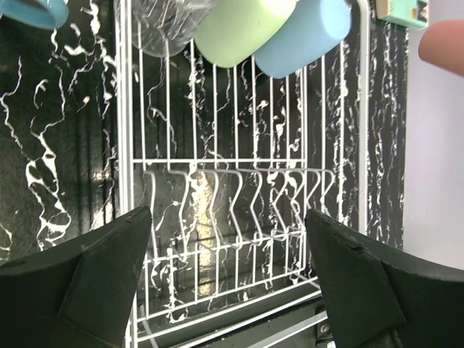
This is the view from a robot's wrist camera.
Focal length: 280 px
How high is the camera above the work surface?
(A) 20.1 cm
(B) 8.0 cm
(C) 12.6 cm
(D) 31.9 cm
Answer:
D
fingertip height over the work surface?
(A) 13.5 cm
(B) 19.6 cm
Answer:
B
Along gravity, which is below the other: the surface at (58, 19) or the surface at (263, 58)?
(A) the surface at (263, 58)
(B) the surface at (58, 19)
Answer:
A
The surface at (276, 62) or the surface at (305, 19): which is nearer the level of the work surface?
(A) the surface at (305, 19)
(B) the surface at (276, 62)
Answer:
B
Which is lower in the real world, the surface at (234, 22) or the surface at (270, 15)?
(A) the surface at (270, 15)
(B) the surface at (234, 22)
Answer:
B
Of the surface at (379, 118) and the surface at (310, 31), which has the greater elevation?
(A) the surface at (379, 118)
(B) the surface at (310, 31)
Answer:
B
